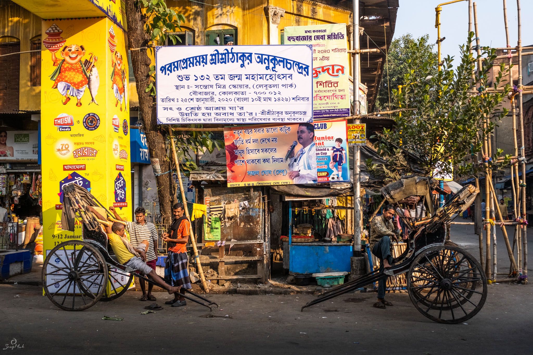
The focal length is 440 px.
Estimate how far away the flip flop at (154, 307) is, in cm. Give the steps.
Edges: (144, 308), (162, 307)
Real size ≈ 30.4 cm
Size in pixels = √((162 − 144)² + (308 − 307)²) = 18 px
Depth = focal length × real size / size in pixels = 440 × 30.4 / 18 = 743.1 cm
